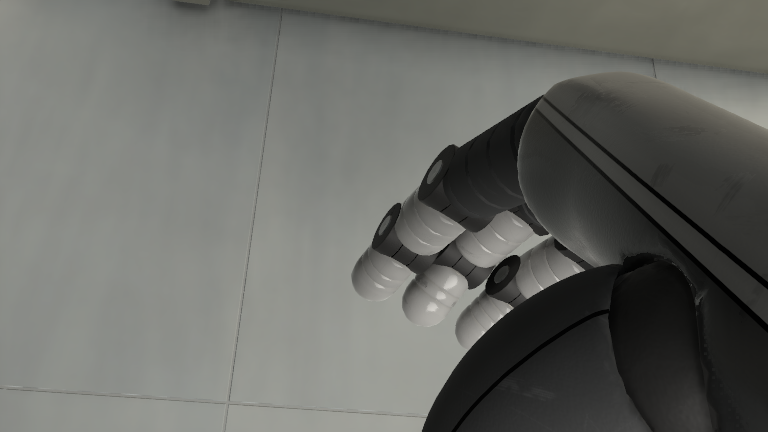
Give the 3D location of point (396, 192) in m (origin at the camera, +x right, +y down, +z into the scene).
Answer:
(0.009, -0.016, 0.477)

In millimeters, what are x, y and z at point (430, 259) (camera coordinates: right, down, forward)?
(17, 16, 253)

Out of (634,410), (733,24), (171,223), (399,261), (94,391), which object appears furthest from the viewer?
(733,24)

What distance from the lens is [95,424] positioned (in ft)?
1.254

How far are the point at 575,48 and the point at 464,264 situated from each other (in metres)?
0.356

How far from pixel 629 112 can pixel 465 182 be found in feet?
0.266

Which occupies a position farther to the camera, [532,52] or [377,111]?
[532,52]

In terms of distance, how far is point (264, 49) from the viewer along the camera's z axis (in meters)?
0.514

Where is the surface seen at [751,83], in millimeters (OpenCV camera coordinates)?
(307, -111, 574)

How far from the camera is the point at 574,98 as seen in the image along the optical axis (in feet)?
0.495

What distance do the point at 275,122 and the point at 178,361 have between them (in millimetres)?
178

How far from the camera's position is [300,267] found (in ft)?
1.448

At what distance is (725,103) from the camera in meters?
0.560

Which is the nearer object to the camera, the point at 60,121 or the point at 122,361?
the point at 122,361

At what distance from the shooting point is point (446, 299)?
0.889 feet

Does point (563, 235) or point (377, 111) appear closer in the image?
point (563, 235)

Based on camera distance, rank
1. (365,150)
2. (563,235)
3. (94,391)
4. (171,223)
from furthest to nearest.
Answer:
(365,150) > (171,223) > (94,391) > (563,235)

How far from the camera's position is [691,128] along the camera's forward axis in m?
0.116

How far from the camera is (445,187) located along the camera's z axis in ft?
0.722

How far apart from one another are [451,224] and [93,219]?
288 mm

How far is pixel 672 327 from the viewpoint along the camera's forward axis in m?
0.095

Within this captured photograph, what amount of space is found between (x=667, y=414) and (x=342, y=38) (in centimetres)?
47.1

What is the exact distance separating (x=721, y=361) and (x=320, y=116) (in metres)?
0.428
